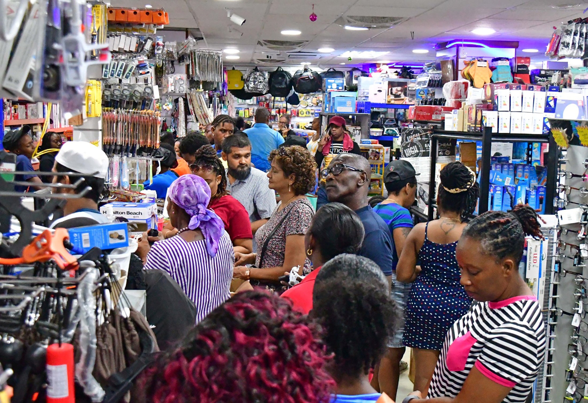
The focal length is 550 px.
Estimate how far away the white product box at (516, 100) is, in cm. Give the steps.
Edge pixels: (516, 89), (515, 111)
Actual span ≈ 15.4 cm
Apparent span = sqrt((516 - 515)^2 + (111 - 89)^2) = 22 px
Depth = focal length * actual span / apparent span = 550 * 15.4 / 22 = 385.0 cm
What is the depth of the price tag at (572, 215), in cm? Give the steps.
Edge pixels: (558, 217), (582, 214)
Actual span ≈ 12.2 cm
Apparent span = sqrt((582 - 558)^2 + (217 - 214)^2) = 24 px
Depth = focal length * actual span / apparent span = 550 * 12.2 / 24 = 279.6 cm
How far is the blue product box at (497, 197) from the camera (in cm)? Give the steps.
Edge pixels: (497, 185), (495, 210)
Actual span ≈ 17.9 cm
Apparent span = sqrt((497 - 495)^2 + (210 - 185)^2) = 25 px
Depth = focal length * actual span / apparent span = 550 * 17.9 / 25 = 393.8 cm
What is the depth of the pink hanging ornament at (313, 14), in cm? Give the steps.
Edge pixels: (311, 4), (316, 20)
Actual span ≈ 24.2 cm
Apparent span = sqrt((316 - 311)^2 + (20 - 4)^2) = 17 px
Depth = focal length * actual span / apparent span = 550 * 24.2 / 17 = 782.9 cm
